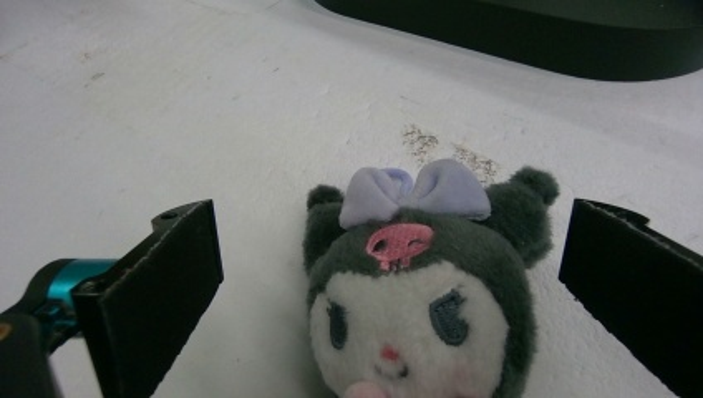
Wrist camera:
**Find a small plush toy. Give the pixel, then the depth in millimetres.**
(421, 281), 85 millimeters

